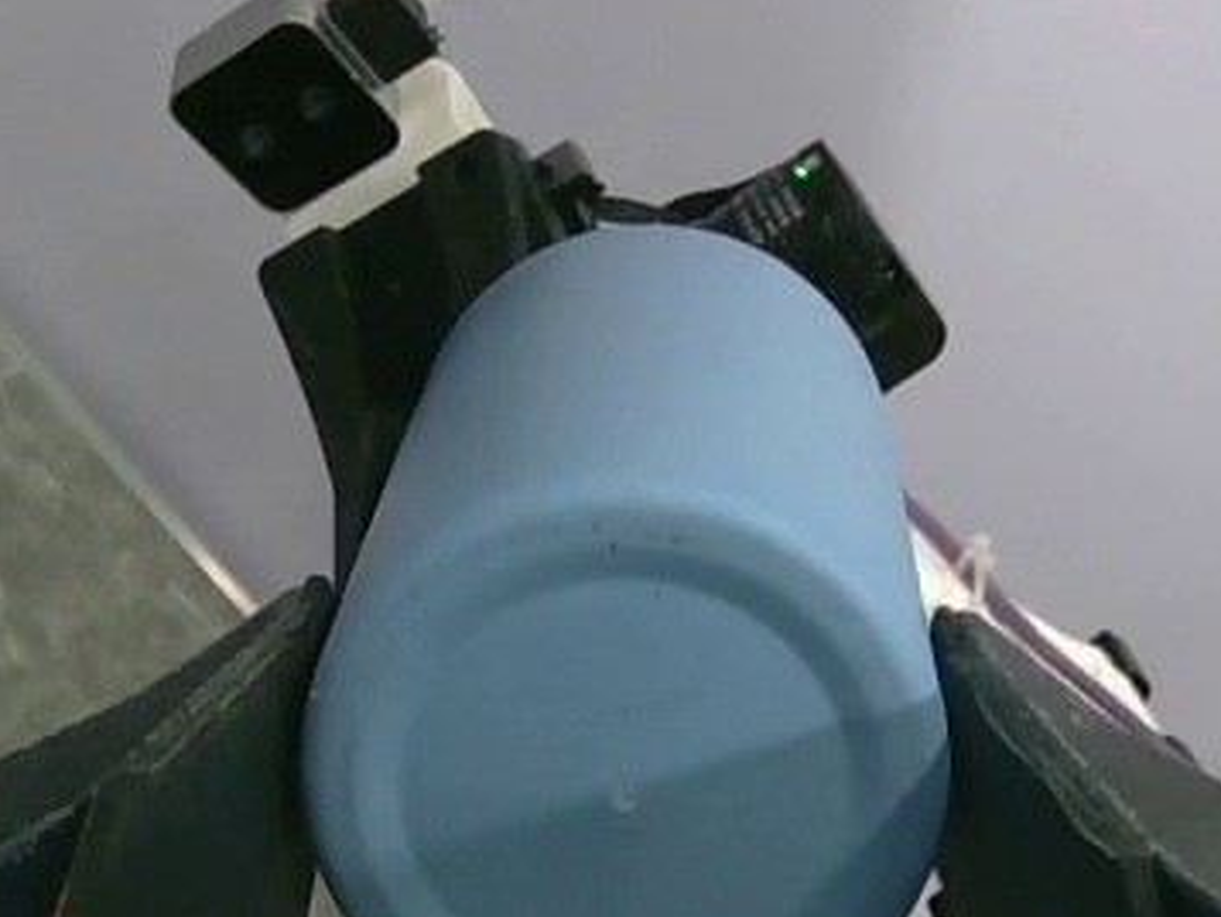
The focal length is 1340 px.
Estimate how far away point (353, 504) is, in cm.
25.8
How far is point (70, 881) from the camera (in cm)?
8.2
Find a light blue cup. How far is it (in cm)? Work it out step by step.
Pixel: (627, 716)
Edge pixels: (309, 707), (918, 595)
Apparent size = sqrt((918 - 309)**2 + (707 - 595)**2) = 619 px
Actual size ~ 5.7 cm
Distance = focal length * actual size / apparent size = 1340 * 5.7 / 619 = 12.3 cm
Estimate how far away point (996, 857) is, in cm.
11.2
